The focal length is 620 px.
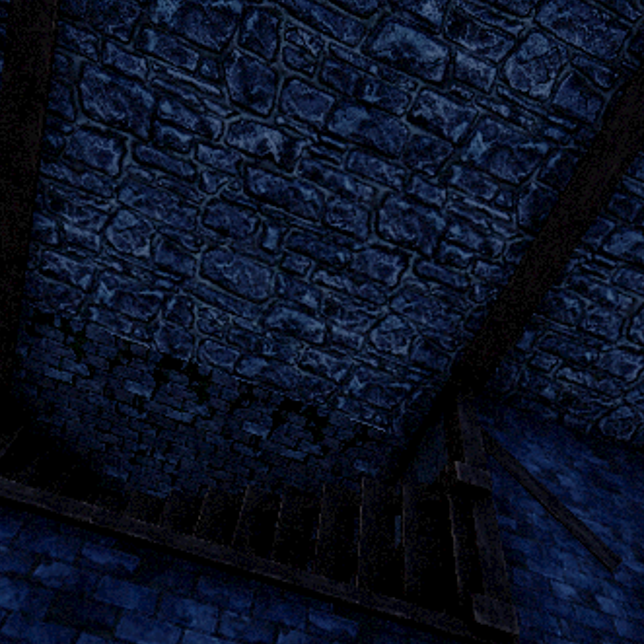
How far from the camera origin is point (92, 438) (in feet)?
26.7

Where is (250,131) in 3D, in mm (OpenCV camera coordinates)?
(-660, -1780, 6030)

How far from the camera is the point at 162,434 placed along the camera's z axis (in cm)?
800

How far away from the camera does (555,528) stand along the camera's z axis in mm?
5671

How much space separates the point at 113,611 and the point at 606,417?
5.89 metres

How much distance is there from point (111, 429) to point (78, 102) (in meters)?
3.96

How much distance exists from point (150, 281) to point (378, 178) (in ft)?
8.90

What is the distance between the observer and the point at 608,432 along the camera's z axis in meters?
7.34

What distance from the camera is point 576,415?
23.8 feet

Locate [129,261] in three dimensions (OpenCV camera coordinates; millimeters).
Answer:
(-2039, -625, 6834)

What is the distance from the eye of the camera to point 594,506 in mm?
6176

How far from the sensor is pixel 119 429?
316 inches

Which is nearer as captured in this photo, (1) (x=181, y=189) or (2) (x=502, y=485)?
(2) (x=502, y=485)

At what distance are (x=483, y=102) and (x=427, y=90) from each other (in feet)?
1.72

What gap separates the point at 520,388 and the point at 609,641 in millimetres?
2988

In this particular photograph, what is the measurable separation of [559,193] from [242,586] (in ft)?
15.0

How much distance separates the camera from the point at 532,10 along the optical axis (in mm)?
5298

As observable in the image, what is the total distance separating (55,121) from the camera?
6.18 metres

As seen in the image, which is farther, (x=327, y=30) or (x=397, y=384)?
(x=397, y=384)

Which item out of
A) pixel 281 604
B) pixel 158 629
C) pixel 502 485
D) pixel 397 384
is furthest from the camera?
pixel 397 384

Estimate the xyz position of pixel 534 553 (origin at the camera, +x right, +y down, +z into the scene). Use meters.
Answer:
(1.88, 2.05, 5.28)

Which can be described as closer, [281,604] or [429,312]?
[281,604]

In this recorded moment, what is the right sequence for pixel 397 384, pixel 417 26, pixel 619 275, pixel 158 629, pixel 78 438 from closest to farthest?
pixel 158 629, pixel 417 26, pixel 619 275, pixel 397 384, pixel 78 438
